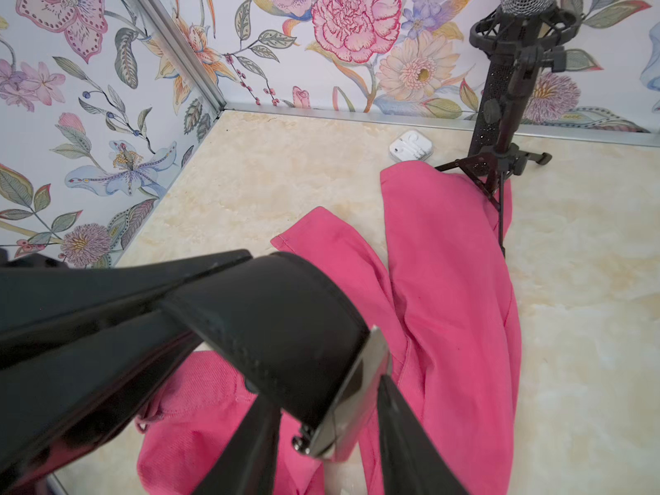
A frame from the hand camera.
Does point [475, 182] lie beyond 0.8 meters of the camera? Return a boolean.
false
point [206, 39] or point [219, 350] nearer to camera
point [219, 350]
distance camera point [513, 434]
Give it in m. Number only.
0.266
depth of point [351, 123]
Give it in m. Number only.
0.544
